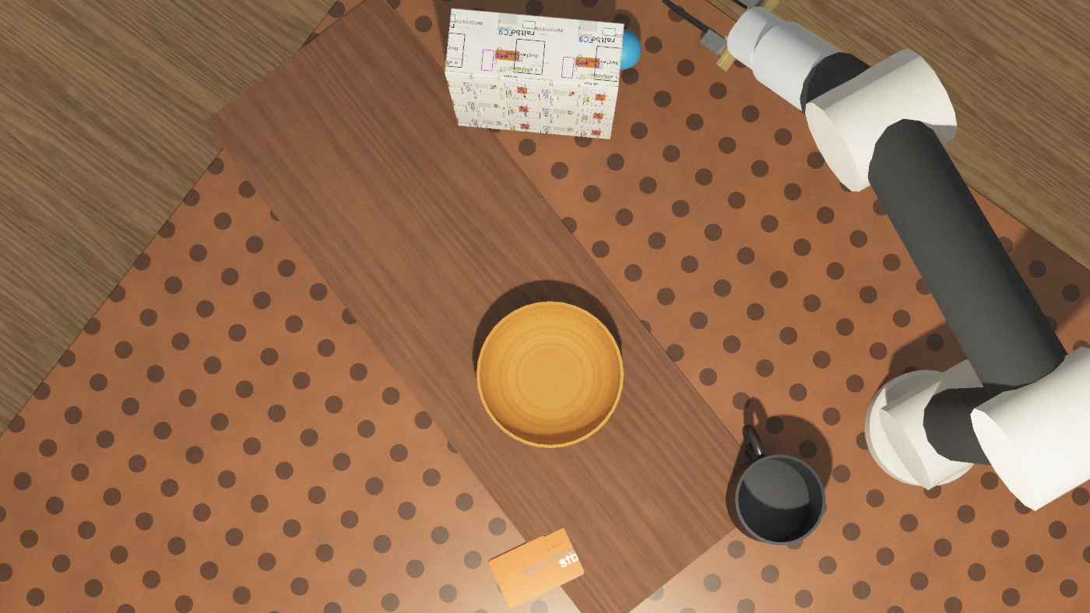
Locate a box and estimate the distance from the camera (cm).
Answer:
(533, 72), 147.8 cm

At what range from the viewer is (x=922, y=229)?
1.311 metres

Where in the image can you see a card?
(536, 567)

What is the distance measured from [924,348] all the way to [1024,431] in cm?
47.9

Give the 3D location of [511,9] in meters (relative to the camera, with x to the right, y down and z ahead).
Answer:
(-0.036, -0.322, 1.712)

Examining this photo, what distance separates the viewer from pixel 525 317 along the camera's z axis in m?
1.643

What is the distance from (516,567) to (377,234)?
38.0 centimetres

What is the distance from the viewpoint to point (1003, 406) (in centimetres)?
121.1

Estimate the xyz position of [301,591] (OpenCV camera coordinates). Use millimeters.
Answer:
(-253, 296, 1640)

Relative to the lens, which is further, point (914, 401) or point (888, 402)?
point (888, 402)

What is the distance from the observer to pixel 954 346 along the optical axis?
1666 mm

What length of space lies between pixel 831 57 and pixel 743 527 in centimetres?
47.1

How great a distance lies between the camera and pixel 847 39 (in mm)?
2564

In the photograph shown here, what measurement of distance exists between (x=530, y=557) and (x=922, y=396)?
0.433 metres

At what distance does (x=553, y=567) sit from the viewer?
163.8 centimetres

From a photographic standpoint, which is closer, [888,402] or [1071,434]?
[1071,434]

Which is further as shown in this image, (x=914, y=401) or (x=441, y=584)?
(x=441, y=584)

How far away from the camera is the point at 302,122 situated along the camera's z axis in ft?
5.562

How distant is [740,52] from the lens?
4.946 feet
